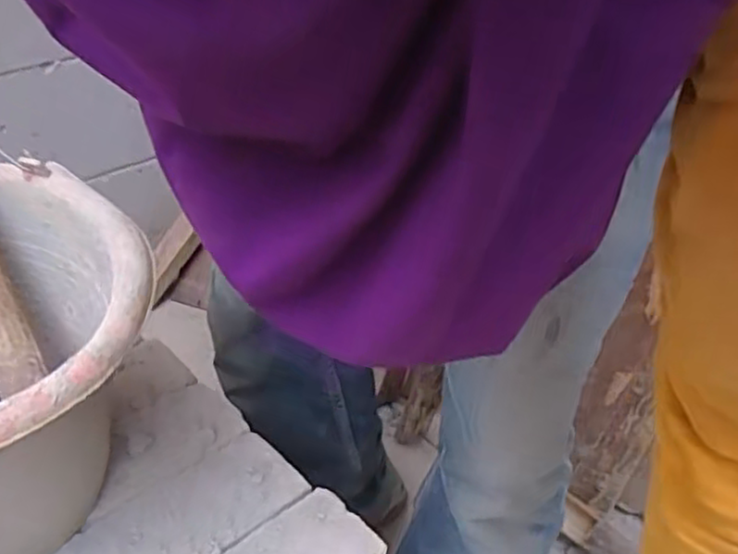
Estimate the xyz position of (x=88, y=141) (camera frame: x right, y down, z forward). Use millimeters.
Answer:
(-454, -218, 1163)

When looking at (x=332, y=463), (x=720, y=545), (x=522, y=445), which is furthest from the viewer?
(x=332, y=463)

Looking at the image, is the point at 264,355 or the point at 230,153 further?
the point at 264,355

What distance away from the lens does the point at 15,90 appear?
104.6 centimetres

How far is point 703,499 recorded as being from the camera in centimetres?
33.4

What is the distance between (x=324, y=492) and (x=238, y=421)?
0.318ft

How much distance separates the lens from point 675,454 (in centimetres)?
34.6

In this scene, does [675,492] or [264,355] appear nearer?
[675,492]

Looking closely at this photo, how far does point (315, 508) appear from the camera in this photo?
1.759ft

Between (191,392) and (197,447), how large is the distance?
0.223ft

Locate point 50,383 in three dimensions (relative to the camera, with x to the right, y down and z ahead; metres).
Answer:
(-0.159, 0.053, 0.350)

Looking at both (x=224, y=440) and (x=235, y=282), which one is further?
(x=224, y=440)

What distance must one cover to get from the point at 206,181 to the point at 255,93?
6.9 cm

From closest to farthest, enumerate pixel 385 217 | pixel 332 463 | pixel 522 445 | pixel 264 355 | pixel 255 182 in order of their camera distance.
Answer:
pixel 385 217
pixel 255 182
pixel 522 445
pixel 264 355
pixel 332 463

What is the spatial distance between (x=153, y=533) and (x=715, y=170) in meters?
0.428

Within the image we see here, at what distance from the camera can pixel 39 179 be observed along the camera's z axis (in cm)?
50.4

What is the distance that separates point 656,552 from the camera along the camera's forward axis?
0.361m

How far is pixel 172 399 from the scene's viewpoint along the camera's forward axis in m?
0.600

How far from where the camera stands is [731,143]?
0.215 m

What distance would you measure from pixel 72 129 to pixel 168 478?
0.788m

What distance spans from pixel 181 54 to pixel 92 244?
0.319 metres

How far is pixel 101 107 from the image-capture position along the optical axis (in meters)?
1.173

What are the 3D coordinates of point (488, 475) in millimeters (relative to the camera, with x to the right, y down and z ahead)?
(89, 148, 530)
